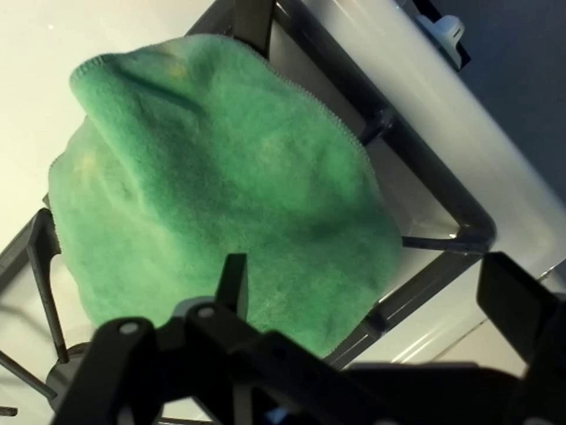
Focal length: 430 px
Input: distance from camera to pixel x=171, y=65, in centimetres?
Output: ~19.4 cm
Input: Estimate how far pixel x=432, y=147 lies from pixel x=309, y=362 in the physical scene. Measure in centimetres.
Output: ~25.4 cm
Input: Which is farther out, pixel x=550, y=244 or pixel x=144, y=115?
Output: pixel x=550, y=244
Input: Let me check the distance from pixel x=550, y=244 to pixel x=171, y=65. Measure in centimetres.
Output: ~29.7 cm
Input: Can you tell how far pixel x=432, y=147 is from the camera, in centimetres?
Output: ~30.8 cm
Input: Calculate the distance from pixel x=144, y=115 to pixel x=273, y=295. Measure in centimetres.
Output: ~10.3 cm
